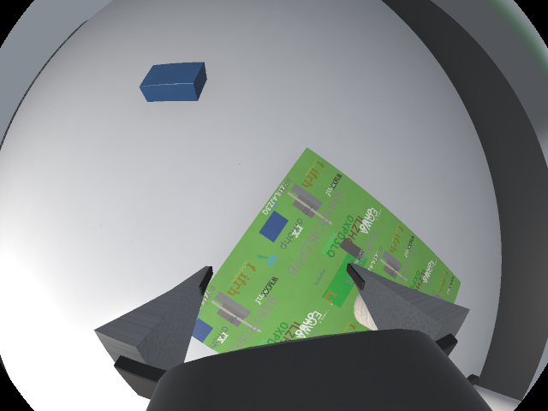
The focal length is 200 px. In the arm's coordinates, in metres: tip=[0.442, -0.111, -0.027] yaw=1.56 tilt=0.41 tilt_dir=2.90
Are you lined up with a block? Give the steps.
Block: at (174, 82)
Going straight down, the gripper lands at: (280, 270)
Gap right in the picture ≈ -0.095 m
Gap up in the picture ≈ 0.153 m
Picture right, in the arm's axes = (cos(yaw), sin(yaw)) = (cos(1.56), sin(1.56)) = (0.011, 1.000)
Picture up, in the arm's axes = (-sin(yaw), cos(yaw)) = (-1.000, 0.011)
Move = gap right * picture right + gap up * picture up = -0.095 * (0.011, 1.000) + 0.153 * (-1.000, 0.011) = (-0.154, -0.093) m
Target = tip + move = (0.442, -0.111) + (-0.154, -0.093) = (0.288, -0.204) m
Length of the move = sqrt((-0.154)^2 + (-0.093)^2) = 0.180 m
Lined up (within 0.02 m)? 0.180 >= 0.02, so no
